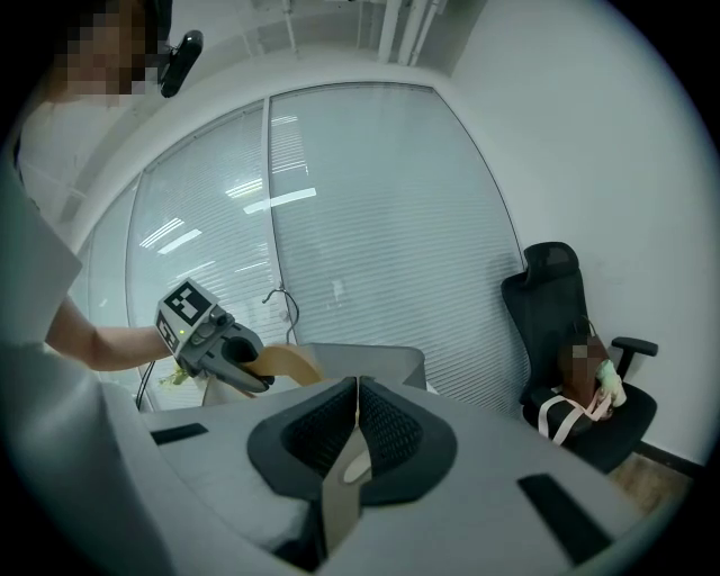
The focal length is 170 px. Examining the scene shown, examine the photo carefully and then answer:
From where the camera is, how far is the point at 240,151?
23.79 inches

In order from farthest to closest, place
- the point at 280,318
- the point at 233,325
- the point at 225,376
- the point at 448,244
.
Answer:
the point at 448,244
the point at 280,318
the point at 233,325
the point at 225,376

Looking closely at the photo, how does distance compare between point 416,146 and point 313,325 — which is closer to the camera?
point 313,325

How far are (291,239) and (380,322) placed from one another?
44.9 centimetres

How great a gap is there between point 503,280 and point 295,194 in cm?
94.8

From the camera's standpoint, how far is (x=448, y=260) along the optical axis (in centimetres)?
63.3

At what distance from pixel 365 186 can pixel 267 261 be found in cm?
48.4

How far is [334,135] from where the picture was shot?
627 mm

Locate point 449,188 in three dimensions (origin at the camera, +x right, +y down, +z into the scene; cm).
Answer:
(40.2, -45.5, 65.1)

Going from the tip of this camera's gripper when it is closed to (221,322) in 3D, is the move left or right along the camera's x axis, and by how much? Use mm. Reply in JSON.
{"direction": "left", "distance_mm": 210}

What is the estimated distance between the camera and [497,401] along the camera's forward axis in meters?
0.628

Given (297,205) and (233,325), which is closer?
(233,325)

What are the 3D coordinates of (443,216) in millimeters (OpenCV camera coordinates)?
(350, -305, 641)

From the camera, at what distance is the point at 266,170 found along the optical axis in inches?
23.25

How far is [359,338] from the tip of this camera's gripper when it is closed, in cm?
50.0

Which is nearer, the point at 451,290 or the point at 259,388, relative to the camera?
the point at 259,388

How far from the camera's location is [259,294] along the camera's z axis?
58.0cm

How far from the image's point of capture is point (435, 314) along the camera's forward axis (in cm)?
61.9

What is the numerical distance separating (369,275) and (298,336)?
33.8 centimetres

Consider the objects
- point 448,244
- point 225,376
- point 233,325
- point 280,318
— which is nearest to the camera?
point 225,376

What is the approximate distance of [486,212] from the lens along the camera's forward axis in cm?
66.1

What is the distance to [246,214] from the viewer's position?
591 millimetres

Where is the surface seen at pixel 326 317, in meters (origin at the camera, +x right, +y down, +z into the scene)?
(-0.120, 0.103, 0.588)

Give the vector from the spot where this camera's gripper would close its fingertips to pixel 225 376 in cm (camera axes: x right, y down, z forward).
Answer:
(-18.1, 6.9, 7.7)

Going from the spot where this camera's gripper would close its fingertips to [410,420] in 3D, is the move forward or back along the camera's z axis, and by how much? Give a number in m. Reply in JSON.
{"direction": "back", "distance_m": 0.042}

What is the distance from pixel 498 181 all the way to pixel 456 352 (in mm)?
911

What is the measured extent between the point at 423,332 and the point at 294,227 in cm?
63.0
